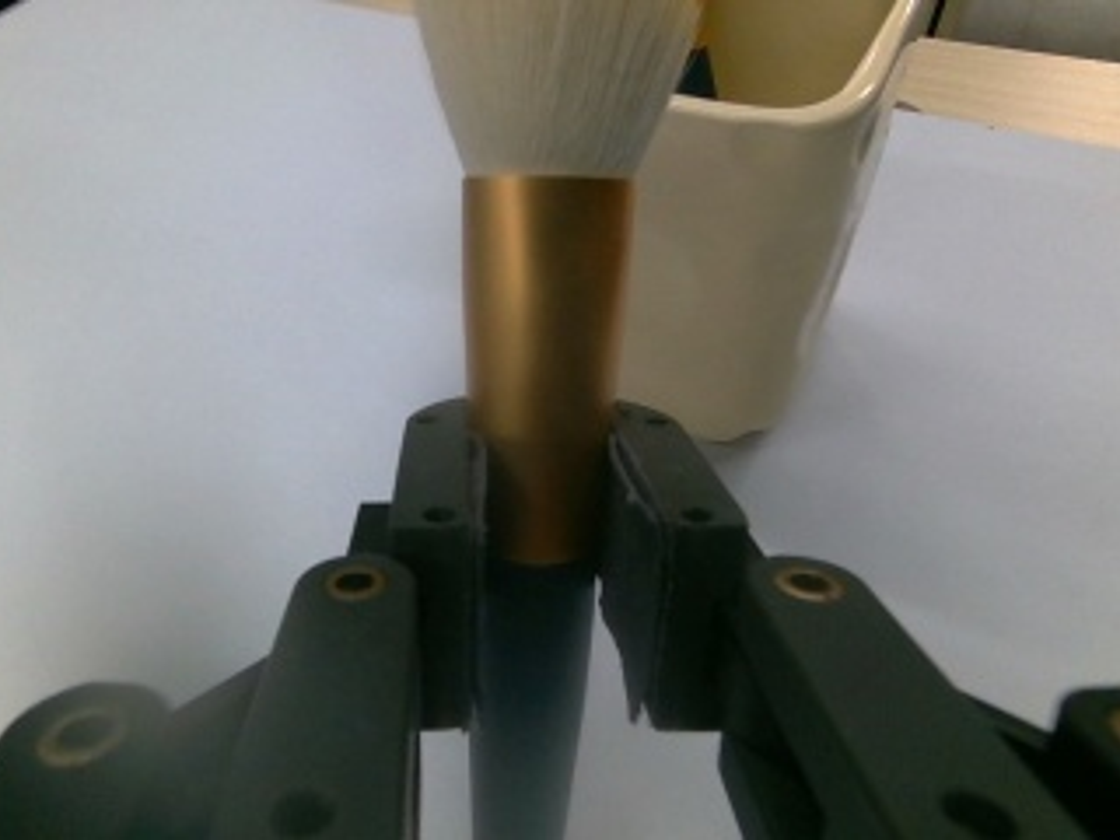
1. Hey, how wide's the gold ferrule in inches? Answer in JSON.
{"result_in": 0.6}
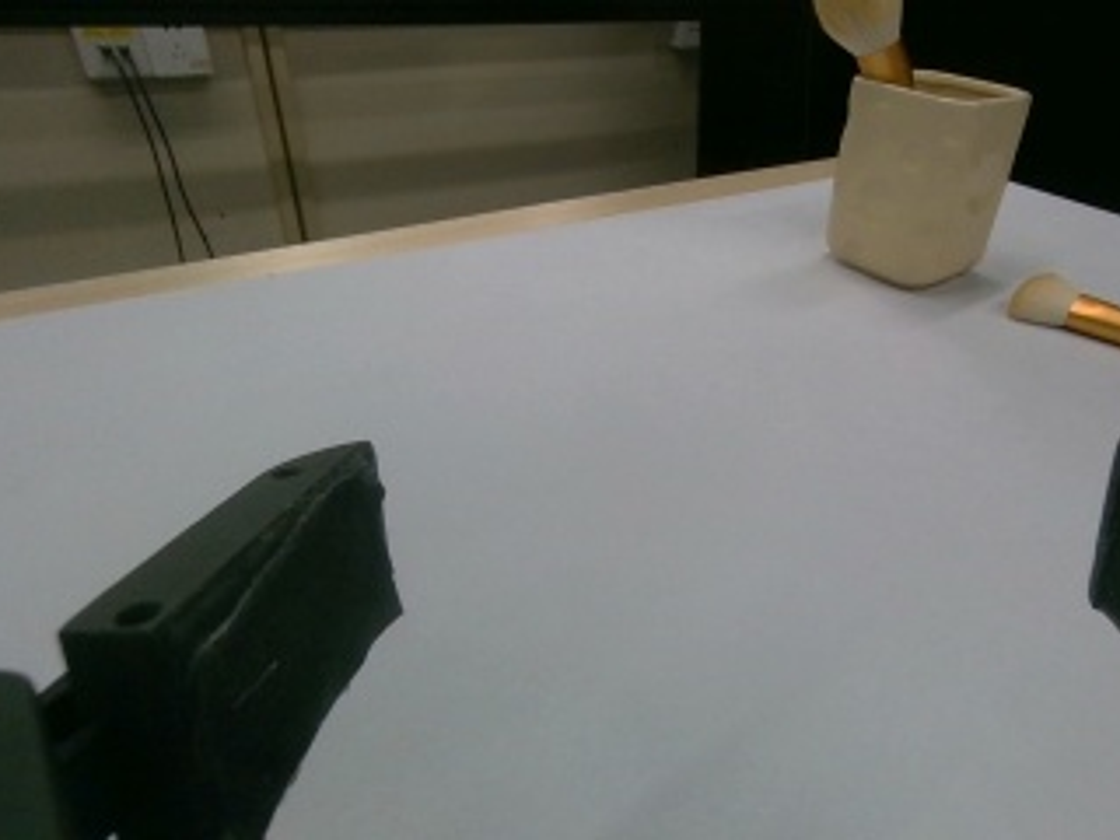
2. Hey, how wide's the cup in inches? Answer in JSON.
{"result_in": 3.7}
